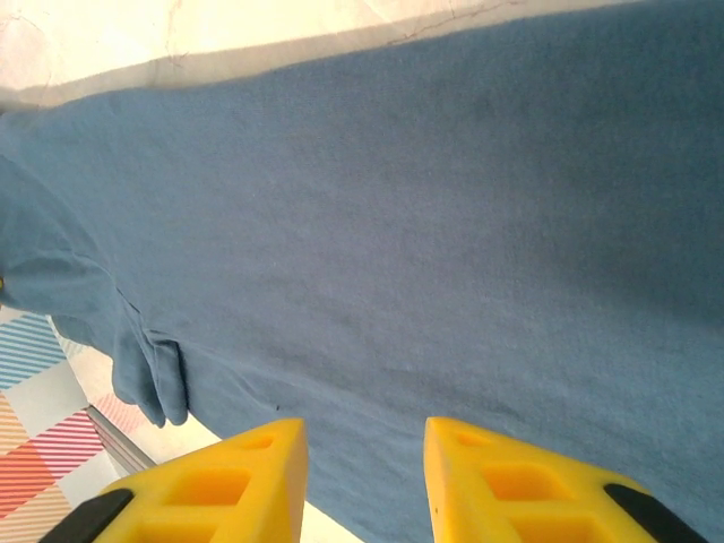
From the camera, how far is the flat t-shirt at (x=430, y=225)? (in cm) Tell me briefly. The camera is separated from the flat t-shirt at (x=430, y=225) by 12.6 centimetres.
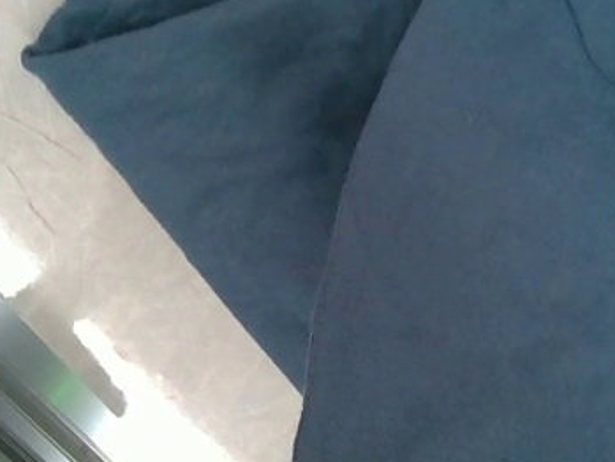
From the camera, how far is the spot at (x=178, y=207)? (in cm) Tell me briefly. The camera is separated from the spot at (x=178, y=207) by 20.5 centimetres.
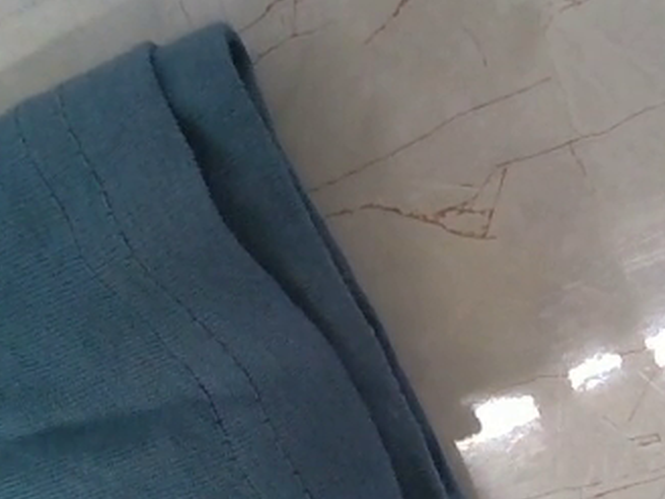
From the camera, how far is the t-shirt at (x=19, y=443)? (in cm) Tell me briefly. The camera is separated from the t-shirt at (x=19, y=443) by 11.9 centimetres.
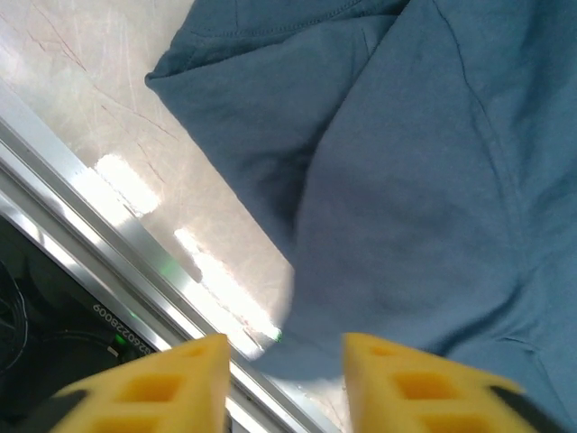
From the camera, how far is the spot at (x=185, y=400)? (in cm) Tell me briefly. The camera is separated from the spot at (x=185, y=400) by 6.0 centimetres.
